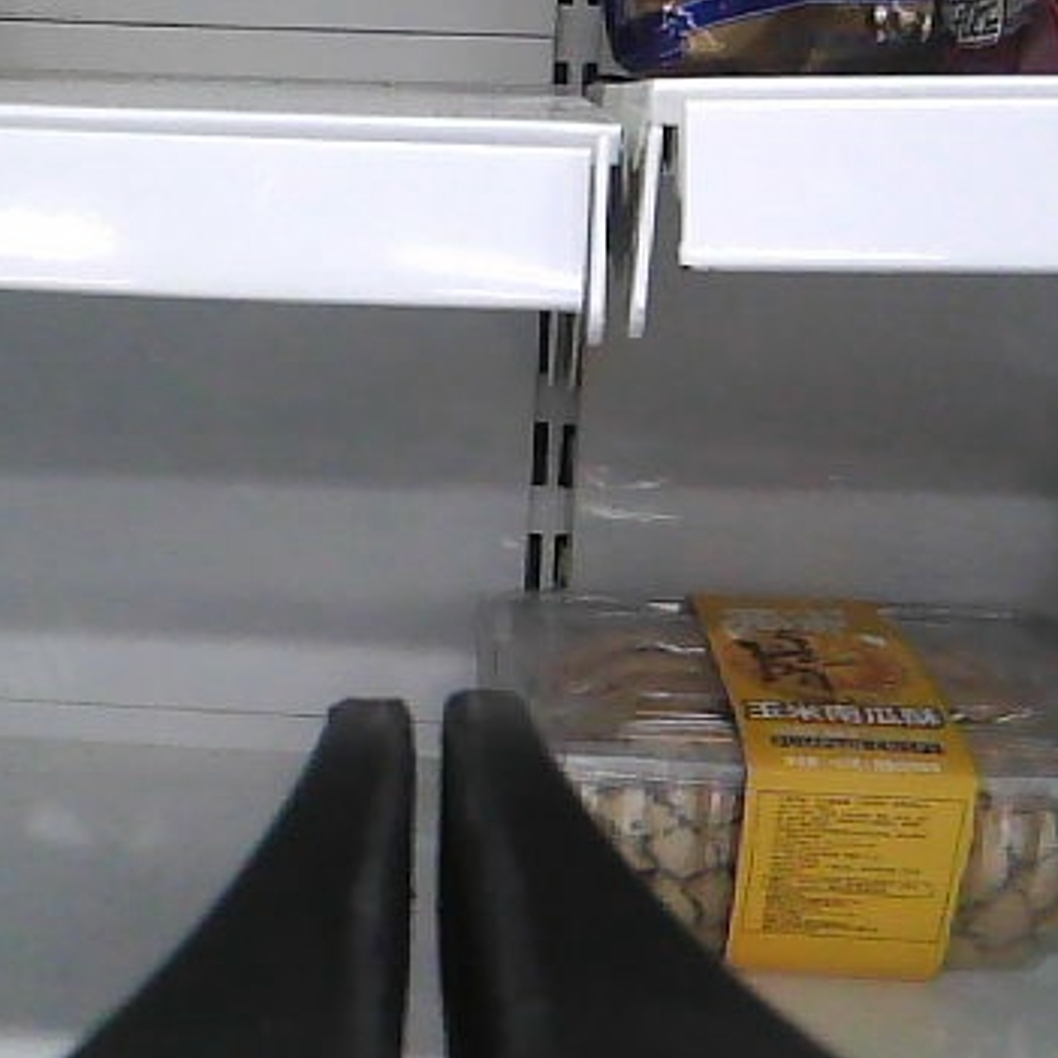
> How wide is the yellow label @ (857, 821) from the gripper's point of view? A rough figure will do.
Close to 7 centimetres.
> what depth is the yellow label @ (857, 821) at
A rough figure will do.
I'd say 48 centimetres.
